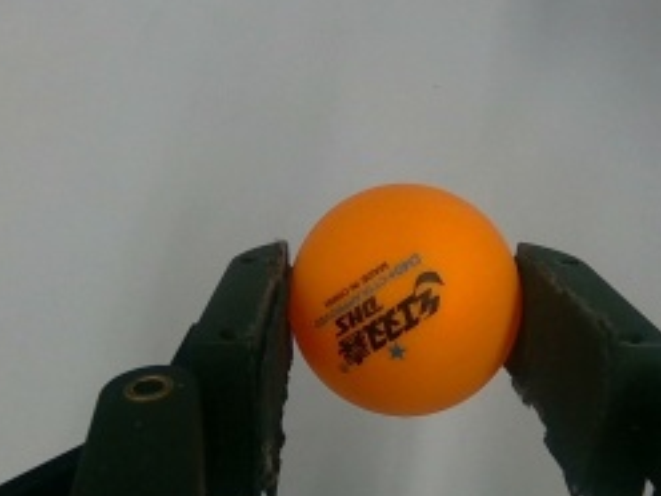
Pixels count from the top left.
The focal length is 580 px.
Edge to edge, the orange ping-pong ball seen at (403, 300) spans 3.3 cm.
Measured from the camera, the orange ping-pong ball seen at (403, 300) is 7.6 cm away.
